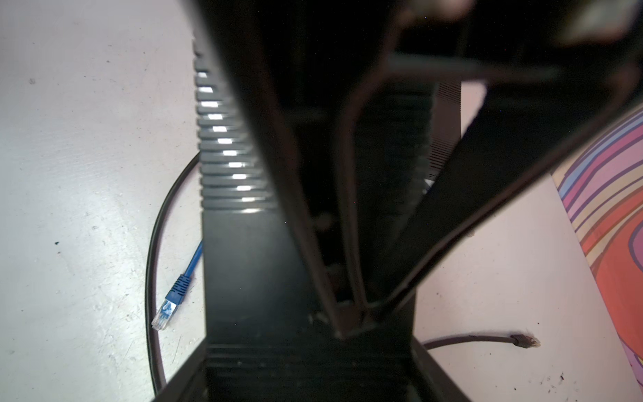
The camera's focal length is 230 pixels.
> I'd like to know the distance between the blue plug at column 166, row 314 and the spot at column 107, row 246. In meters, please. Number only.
0.077
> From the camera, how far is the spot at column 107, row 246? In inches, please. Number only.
7.5
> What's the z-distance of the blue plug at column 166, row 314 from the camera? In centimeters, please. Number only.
19.2
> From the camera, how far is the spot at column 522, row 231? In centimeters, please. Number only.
37.4
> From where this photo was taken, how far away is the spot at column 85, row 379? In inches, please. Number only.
6.8
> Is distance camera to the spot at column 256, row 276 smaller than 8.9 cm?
Yep.
